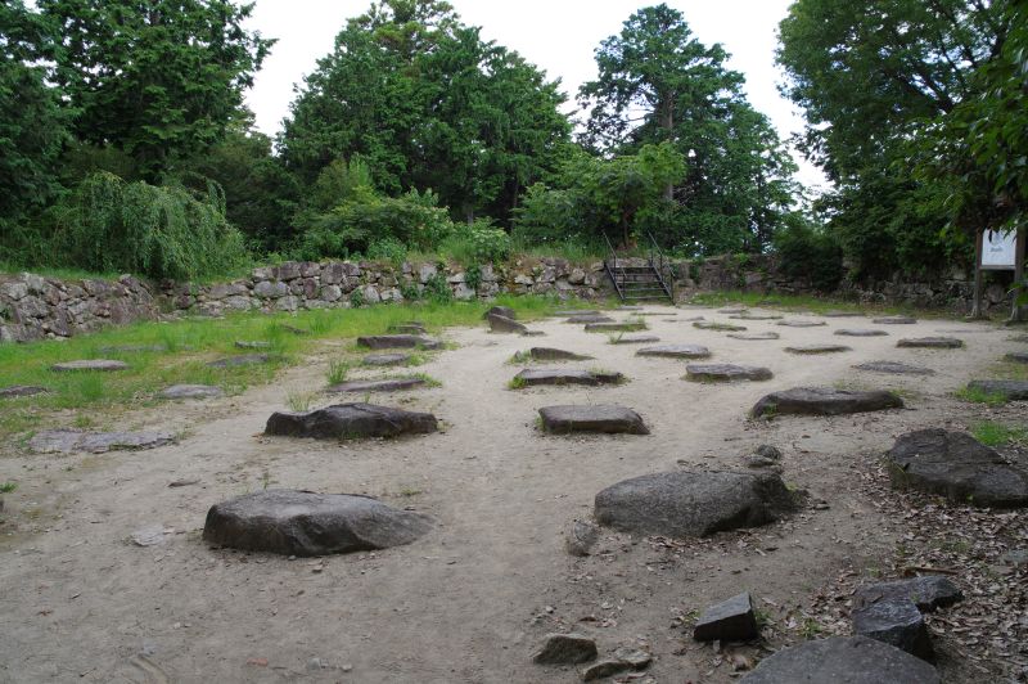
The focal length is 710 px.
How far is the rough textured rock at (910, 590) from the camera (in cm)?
220.7
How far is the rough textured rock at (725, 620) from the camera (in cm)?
209.2
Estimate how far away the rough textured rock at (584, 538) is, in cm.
285.0
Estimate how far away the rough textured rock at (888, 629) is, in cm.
194.5
